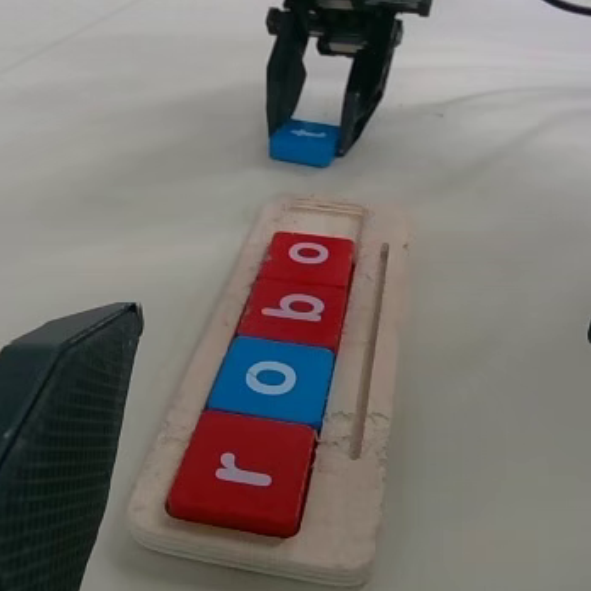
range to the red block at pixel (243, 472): 17.3 centimetres
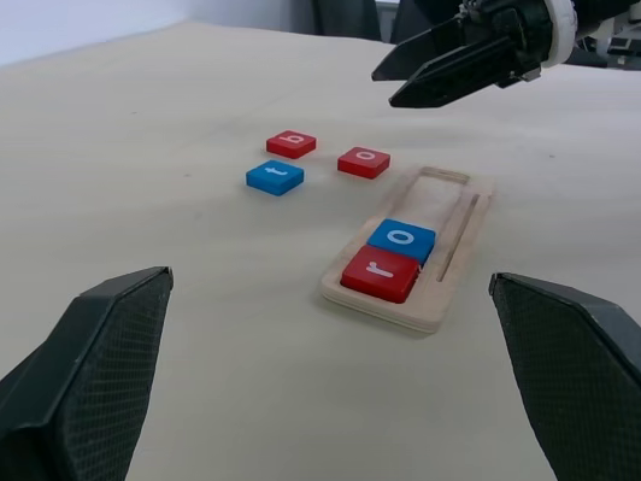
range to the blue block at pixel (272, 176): 33.6 centimetres
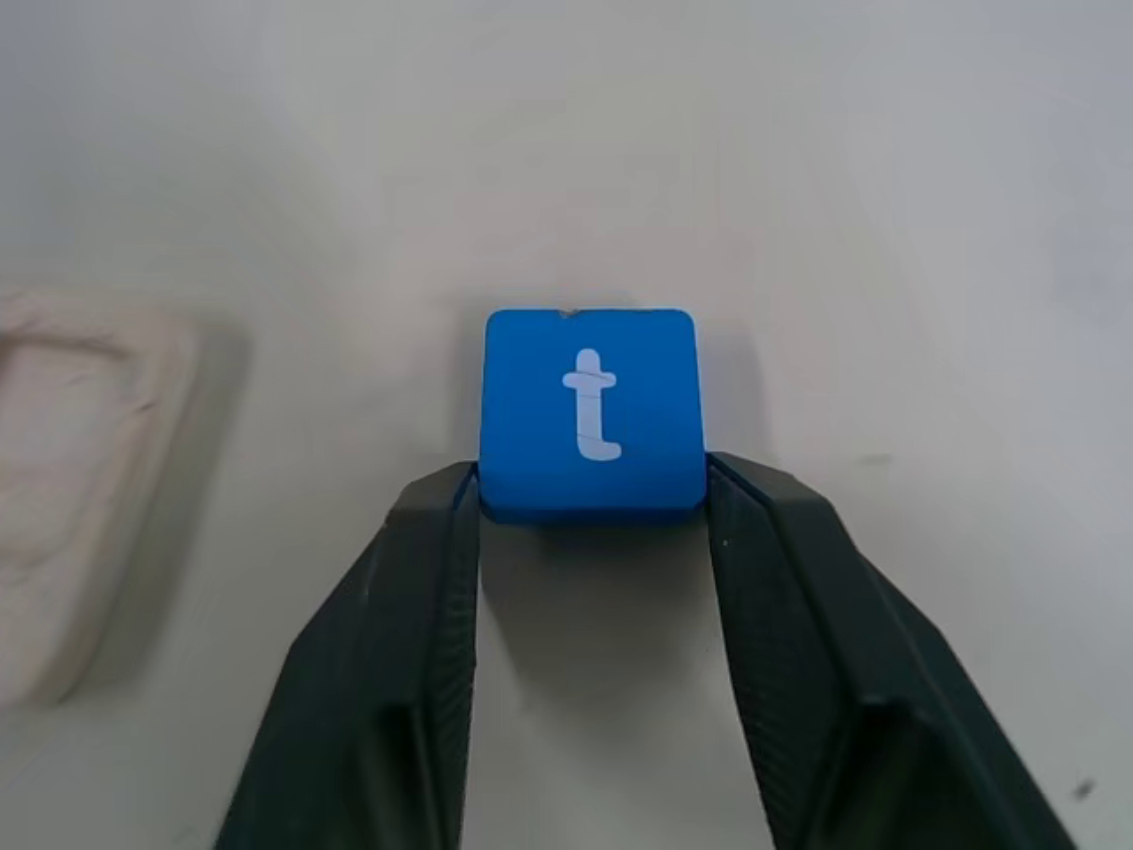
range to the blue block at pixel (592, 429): 9.7 centimetres
